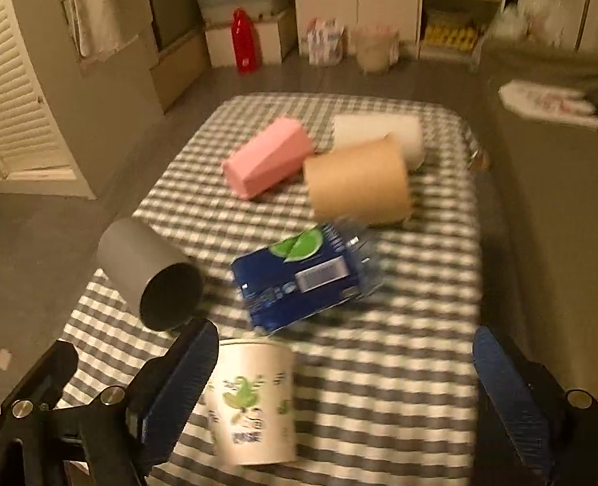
How far back from the lens is the point at (80, 254)? Use inches. No need to be exact. Write numbers in words. -> Forty-three inches.
Between the point at (226, 334) and the point at (289, 430), what's closest to the camera? -> The point at (289, 430).
What's the camera depth reading for the point at (242, 348)? Use inches. No need to be exact. Write numbers in words. -> Nine inches.
